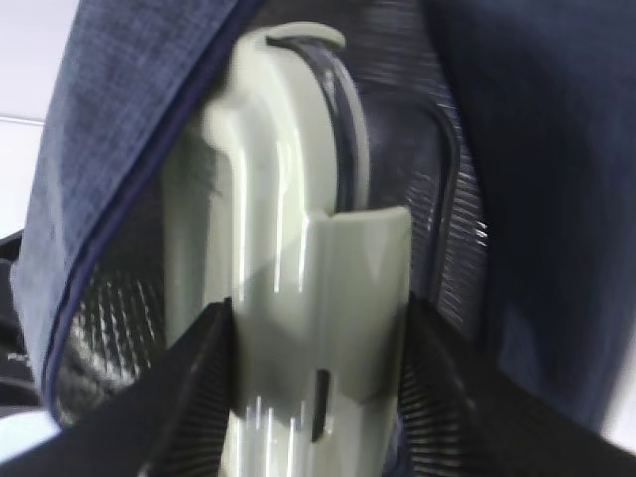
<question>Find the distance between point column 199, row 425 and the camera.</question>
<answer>Somewhere near 8 centimetres.</answer>
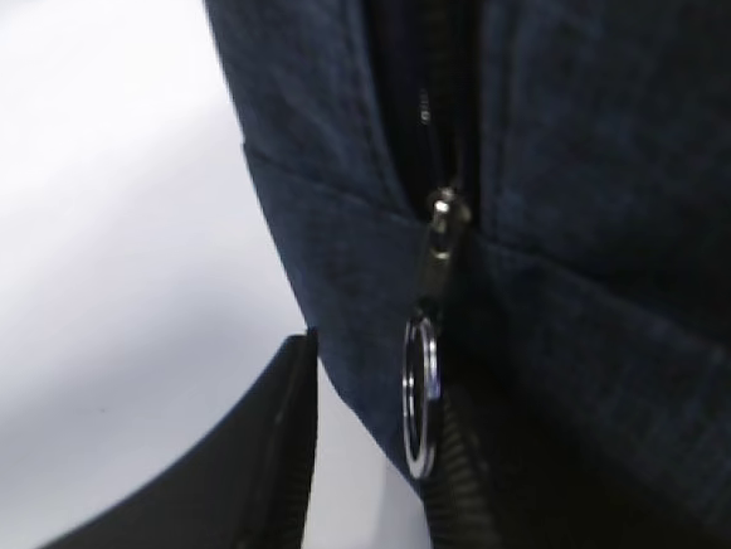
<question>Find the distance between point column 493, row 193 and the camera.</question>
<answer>Somewhere near 8 centimetres.</answer>
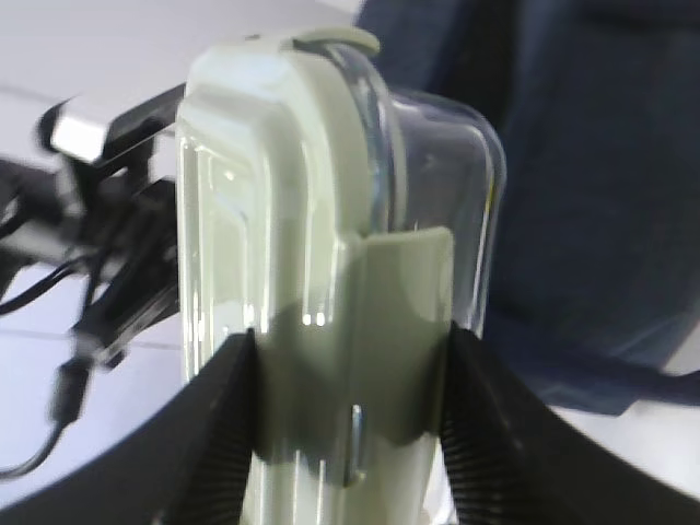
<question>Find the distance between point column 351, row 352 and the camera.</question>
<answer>Somewhere near 10 centimetres.</answer>
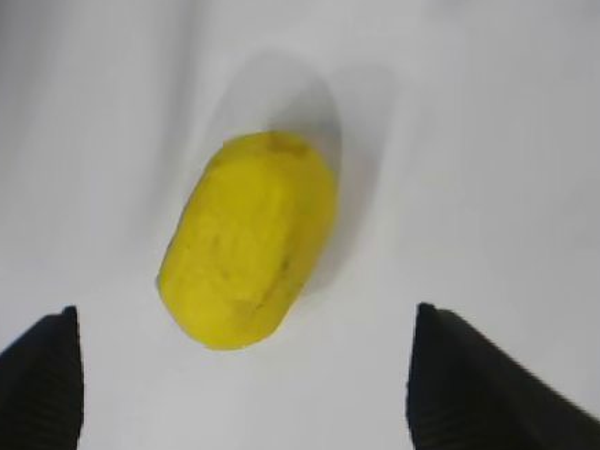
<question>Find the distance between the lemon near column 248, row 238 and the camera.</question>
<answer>Somewhere near 20 centimetres.</answer>
